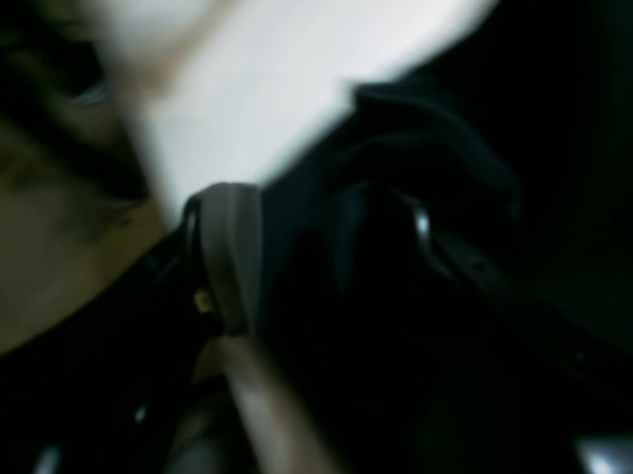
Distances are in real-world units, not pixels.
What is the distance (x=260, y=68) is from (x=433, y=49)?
8.9 centimetres

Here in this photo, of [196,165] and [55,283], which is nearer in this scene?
[196,165]

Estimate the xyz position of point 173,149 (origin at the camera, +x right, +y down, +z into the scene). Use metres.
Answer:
(-0.073, -0.045, 0.183)

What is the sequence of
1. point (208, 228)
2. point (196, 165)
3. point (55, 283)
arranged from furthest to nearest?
point (55, 283) → point (196, 165) → point (208, 228)

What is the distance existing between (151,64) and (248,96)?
5.9 centimetres

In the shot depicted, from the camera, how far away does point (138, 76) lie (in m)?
0.195

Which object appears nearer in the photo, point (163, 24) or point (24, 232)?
point (163, 24)

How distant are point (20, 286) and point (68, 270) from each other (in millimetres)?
129

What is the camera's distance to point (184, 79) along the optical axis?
7.52 inches

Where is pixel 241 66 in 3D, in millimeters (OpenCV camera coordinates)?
(-40, -90, 190)

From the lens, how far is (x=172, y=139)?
0.604 feet

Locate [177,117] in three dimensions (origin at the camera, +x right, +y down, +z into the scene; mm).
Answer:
(-72, -62, 187)

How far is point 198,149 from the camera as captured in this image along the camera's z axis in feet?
0.594

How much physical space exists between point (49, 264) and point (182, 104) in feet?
3.122

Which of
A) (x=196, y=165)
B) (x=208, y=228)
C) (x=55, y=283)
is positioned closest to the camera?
(x=208, y=228)

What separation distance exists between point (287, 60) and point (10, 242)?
3.526ft

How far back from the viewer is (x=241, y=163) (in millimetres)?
177

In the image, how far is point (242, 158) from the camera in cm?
17.8

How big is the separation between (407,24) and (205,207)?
16.6 centimetres

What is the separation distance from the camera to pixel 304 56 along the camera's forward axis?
18.9 centimetres

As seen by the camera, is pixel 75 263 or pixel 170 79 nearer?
pixel 170 79

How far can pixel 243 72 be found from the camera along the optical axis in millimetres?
189

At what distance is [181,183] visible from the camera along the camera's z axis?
17.8 centimetres
